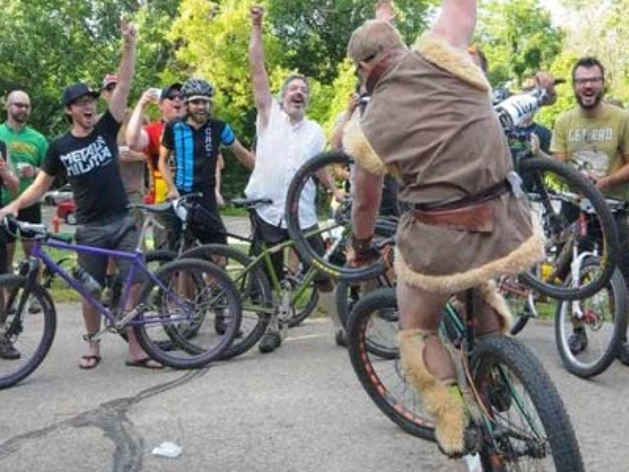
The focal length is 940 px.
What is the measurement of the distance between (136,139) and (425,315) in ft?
16.5

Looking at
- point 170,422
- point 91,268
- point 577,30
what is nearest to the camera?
point 170,422

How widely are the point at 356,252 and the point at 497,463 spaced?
1.01 m

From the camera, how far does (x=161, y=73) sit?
37.0 metres

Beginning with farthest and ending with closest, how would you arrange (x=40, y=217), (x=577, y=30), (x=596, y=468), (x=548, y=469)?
(x=577, y=30) > (x=40, y=217) > (x=596, y=468) > (x=548, y=469)

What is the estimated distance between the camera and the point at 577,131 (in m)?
6.33

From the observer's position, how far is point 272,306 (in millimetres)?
6536

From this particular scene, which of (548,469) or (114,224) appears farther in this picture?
(114,224)

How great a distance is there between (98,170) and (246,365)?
64.3 inches

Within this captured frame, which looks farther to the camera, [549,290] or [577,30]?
[577,30]

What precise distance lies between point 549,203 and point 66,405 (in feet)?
9.77

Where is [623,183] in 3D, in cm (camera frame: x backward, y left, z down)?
(-611, -200, -34)

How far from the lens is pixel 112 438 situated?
4536 mm

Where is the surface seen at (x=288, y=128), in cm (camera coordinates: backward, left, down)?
(-704, 20, -81)

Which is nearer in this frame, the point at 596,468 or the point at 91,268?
the point at 596,468

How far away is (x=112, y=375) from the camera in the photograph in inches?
235

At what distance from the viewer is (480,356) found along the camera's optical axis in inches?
135

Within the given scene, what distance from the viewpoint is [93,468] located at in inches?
162

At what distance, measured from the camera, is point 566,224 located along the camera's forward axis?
5.53 m

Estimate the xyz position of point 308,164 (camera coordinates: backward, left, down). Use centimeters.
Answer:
(-564, 3, -43)

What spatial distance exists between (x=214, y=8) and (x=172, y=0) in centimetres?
965

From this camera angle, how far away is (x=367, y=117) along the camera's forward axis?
3383 mm

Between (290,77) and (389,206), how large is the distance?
1.42 m
